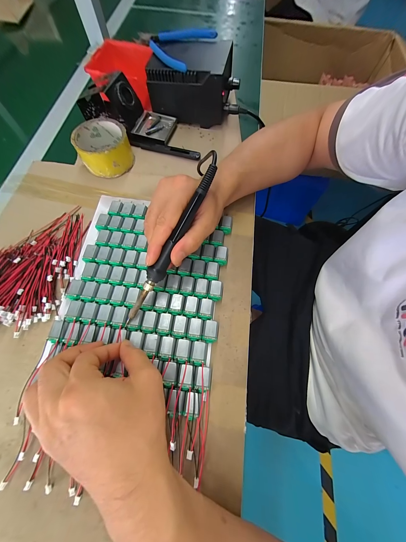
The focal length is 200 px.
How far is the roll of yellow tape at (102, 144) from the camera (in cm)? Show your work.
Edge pixels: (89, 120), (120, 176)
Real size across the line of sight ≈ 11.1 cm
Size in the image = √((120 - 89)² + (176 - 120)²) = 64 px
Distance from the camera = focal length · real size / size in the image = 200 · 11.1 / 64 = 34.7 cm
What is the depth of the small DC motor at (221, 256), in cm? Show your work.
Edge pixels: (221, 246), (221, 265)
Real size across the line of sight ≈ 2.9 cm
Size in the image = 265 - 246 = 19 px
Distance from the camera = focal length · real size / size in the image = 200 · 2.9 / 19 = 30.5 cm
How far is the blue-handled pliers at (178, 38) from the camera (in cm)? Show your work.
Edge pixels: (140, 37), (216, 37)
Real size across the line of sight ≈ 13.5 cm
Size in the image = 216 - 140 = 76 px
Distance from the camera = focal length · real size / size in the image = 200 · 13.5 / 76 = 35.5 cm
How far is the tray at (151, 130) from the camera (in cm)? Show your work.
Edge pixels: (135, 124), (173, 134)
Real size across the line of sight ≈ 7.7 cm
Size in the image = √((173 - 135)² + (134 - 124)²) = 39 px
Distance from the camera = focal length · real size / size in the image = 200 · 7.7 / 39 = 39.5 cm
